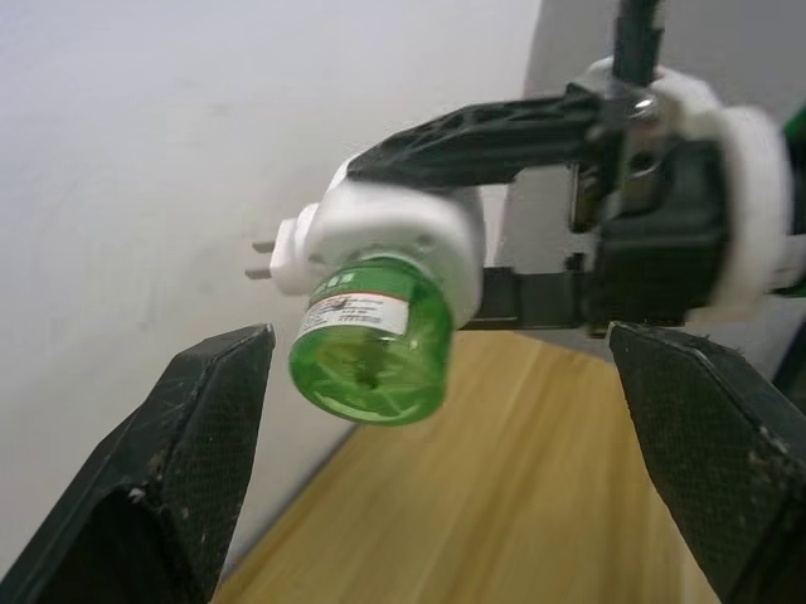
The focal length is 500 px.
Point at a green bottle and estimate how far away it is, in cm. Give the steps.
Position in the image: (336, 359)
Opposite edges: (361, 422), (382, 259)
Size in pixels = √((382 − 361)² + (422 − 259)²) = 164 px
Real size ≈ 4.2 cm
Distance from the camera = focal length × real size ÷ size in pixels = 500 × 4.2 ÷ 164 = 12.8 cm
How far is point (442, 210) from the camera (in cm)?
12.9
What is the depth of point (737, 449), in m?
0.065
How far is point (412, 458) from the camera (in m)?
0.383
